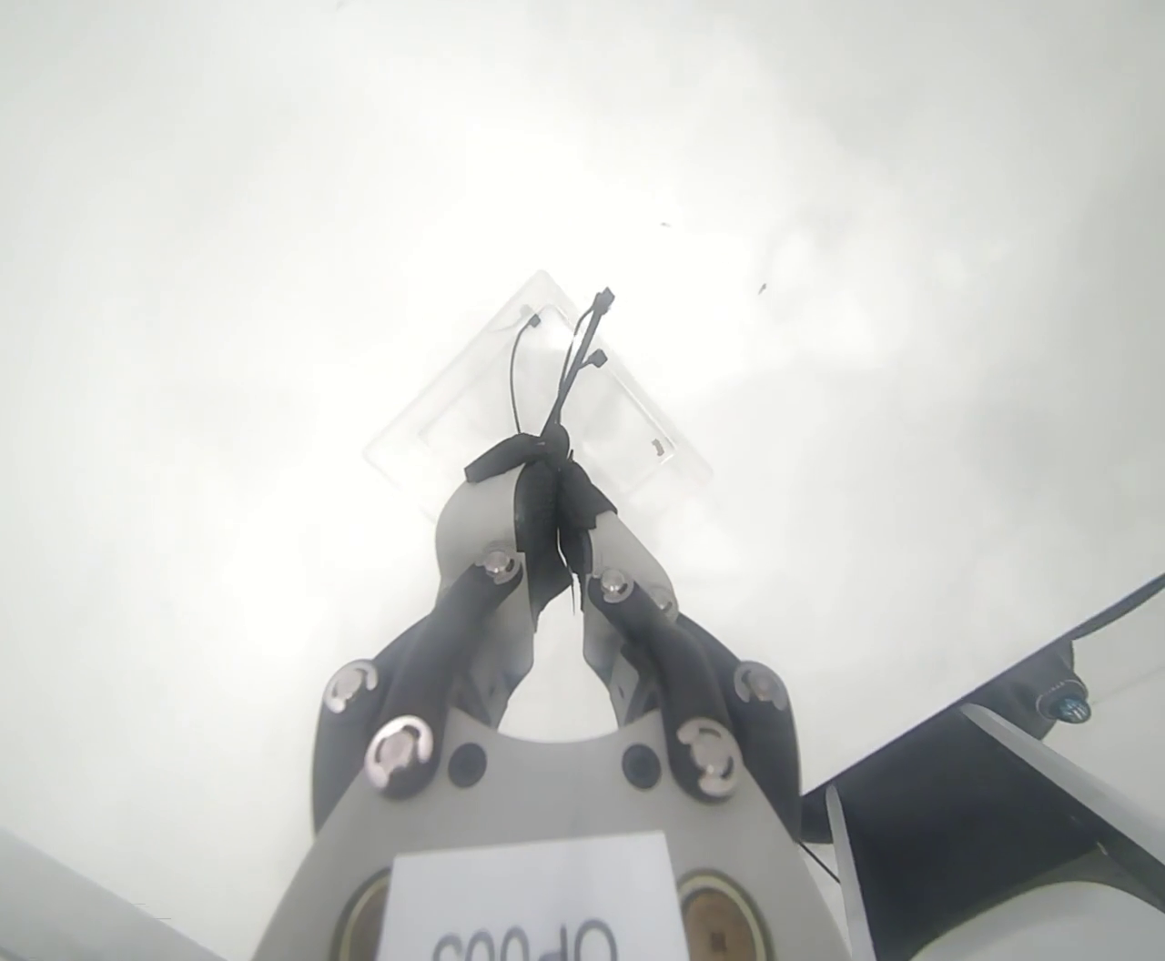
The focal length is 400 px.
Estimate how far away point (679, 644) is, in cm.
7.8
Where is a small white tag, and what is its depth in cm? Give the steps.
Position in the image: (588, 899)
Edges: (389, 896), (676, 896)
Apparent size = 676 - 389 = 287 px
Real size ≈ 3.3 cm
Depth = focal length · real size / apparent size = 400 · 3.3 / 287 = 4.6 cm
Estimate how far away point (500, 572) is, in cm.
9.2
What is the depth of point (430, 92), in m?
0.157
